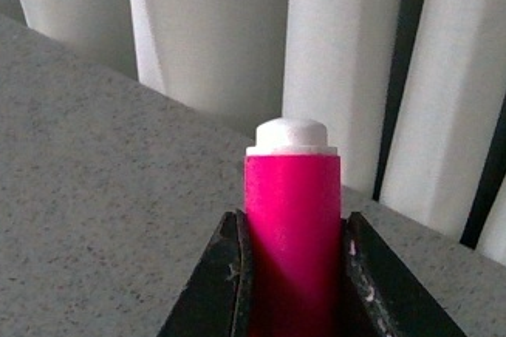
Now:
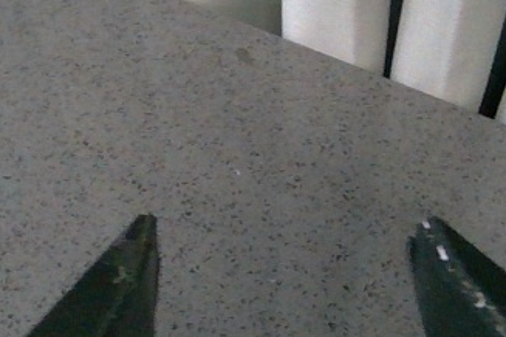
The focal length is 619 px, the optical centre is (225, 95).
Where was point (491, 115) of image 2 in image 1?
[472, 245]
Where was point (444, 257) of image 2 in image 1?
on the gripper
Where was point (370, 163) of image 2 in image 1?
hidden
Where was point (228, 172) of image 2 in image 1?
hidden
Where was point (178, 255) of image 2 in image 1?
out of view
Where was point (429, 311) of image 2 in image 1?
on the gripper
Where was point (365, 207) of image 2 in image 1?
hidden
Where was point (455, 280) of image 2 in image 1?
on the gripper
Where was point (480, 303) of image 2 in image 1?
on the gripper
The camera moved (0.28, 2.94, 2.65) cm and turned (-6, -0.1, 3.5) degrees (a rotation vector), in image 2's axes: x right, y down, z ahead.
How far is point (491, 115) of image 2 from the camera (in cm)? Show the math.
Same point in image 1: (472, 245)
Lens distortion: small
With the camera's turn undone = (472, 245) rotated by (6, 0.1, -3.5) degrees = (475, 163)
Shift in y = 163 - 115 = 48 px
Pixels from centre = 163 - 95 = 68 px
Depth = (focal length * move down - pixels from centre * move ahead) / shift = (619 * 2.94 - 68 * 2.65) / 48 = (1819.86 - 180.2) / 48 = 1639.66 / 48 = 34.2 cm
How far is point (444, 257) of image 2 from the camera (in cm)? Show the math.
Same point in image 1: it moves with the camera, so can't triangulate
Estimated depth: about 8.5 cm
